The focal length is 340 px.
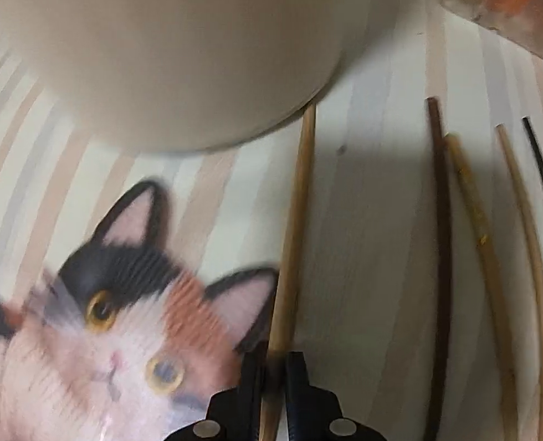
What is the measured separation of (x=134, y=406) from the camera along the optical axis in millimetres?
137

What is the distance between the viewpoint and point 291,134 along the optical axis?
0.18 meters

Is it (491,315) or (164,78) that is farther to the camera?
(491,315)

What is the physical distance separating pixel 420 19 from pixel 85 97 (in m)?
0.24

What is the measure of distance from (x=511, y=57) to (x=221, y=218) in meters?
0.26

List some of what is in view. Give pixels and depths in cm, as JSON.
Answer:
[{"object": "beige ribbed utensil holder", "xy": [168, 9], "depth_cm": 8.8}]

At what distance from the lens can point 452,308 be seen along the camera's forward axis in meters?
0.15

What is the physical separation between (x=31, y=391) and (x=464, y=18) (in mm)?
403

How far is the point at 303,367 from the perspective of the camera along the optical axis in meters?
0.11

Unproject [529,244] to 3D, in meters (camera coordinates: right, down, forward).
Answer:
(0.148, 0.007, 0.153)

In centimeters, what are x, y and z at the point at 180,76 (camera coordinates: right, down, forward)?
(-3.5, -5.7, 12.2)

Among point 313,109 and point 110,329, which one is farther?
point 313,109

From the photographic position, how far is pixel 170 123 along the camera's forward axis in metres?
0.15

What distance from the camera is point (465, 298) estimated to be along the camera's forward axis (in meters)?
0.15

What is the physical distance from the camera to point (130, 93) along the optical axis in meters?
0.13

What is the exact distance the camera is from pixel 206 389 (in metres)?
0.14

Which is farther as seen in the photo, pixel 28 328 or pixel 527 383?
pixel 28 328

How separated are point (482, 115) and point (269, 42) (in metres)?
0.15
